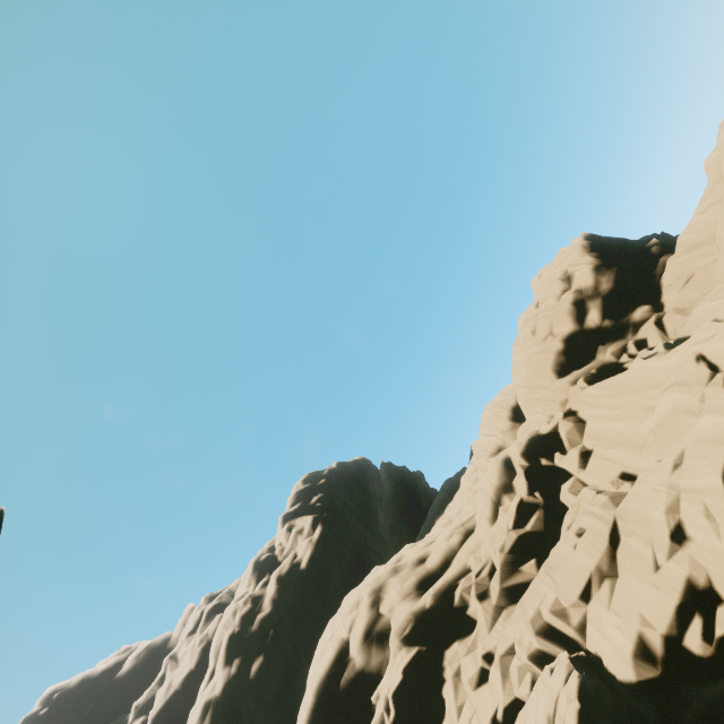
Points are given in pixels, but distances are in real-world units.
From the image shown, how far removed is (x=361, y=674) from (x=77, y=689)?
8182 centimetres

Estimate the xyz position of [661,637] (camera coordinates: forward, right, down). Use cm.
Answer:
(1036, 856, 788)

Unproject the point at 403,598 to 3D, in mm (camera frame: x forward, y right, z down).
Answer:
(22719, 2591, 14874)

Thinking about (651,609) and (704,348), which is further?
(704,348)

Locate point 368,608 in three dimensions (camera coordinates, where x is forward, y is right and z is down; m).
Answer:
(24.39, 0.42, 16.58)

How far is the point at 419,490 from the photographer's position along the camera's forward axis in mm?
63312

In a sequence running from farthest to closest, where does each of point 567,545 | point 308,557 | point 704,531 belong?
point 308,557 > point 567,545 > point 704,531

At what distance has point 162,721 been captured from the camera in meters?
49.8

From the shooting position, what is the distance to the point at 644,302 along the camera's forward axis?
2195 centimetres

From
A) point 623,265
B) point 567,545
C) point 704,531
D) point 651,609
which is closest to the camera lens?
point 704,531

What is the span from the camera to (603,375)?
2072cm

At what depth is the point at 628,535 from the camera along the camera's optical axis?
485 inches

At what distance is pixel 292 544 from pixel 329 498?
8341 millimetres

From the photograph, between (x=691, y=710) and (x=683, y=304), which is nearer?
(x=691, y=710)

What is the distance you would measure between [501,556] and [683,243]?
2030cm

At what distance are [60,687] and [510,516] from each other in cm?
9809

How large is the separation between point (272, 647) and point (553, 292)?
44.0m

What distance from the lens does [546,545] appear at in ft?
59.6

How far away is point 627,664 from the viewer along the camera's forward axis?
414 inches

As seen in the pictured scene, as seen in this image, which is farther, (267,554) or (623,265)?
(267,554)

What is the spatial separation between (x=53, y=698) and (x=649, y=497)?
103347mm

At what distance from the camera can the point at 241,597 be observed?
156ft

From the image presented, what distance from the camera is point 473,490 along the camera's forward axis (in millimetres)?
32938
